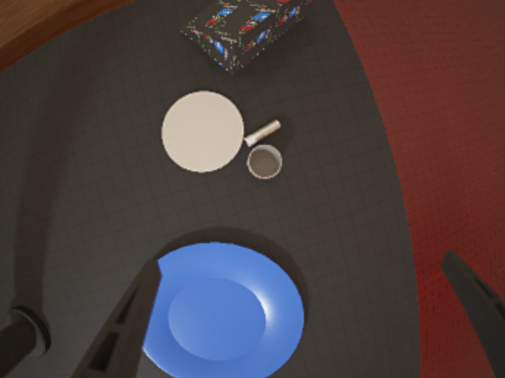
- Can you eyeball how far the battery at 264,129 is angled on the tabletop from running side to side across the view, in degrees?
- 32°.
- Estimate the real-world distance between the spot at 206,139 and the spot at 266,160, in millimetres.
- 74mm.
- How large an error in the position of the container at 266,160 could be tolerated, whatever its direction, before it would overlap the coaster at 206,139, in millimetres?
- 14mm.
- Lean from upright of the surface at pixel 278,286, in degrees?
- 82°.
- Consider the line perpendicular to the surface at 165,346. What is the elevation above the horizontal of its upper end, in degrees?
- 77°.
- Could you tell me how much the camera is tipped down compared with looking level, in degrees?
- 85°.
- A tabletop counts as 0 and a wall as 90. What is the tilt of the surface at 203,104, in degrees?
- 0°.
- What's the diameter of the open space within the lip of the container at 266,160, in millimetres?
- 34mm.
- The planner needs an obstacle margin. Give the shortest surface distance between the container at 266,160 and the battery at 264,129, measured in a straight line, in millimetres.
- 7mm.
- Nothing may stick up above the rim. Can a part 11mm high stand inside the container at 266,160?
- Yes.
